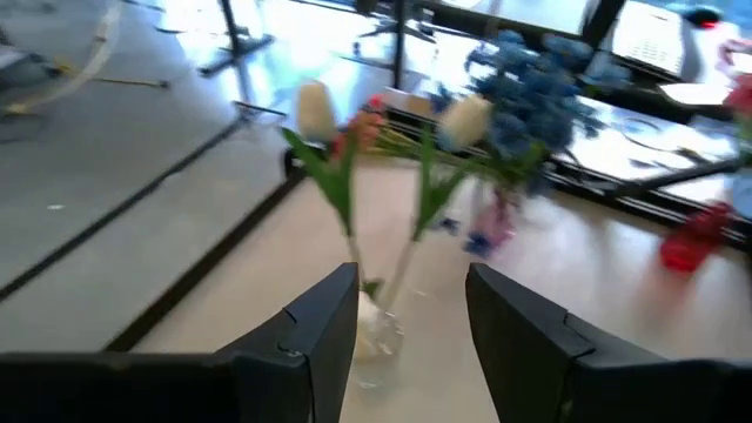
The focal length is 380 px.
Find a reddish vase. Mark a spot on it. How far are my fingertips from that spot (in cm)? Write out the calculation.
Where the fingertips would meet: at (414, 281), depth ≈ 11.0 cm
Reddish vase: at (693, 241), depth ≈ 56.6 cm
Forward = object depth - fingertip depth = 56.6 - 11.0 = 45.6 cm
Right of the fingertips ≈ 46.3 cm
Down from the fingertips ≈ 2.0 cm
Straight-line distance = √(forward² + right² + down²) = √(45.6² + 46.3² + 2.0²) = 65.0 cm
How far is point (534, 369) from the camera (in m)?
0.067
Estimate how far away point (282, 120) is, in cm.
228.2
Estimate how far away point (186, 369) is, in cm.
3.5
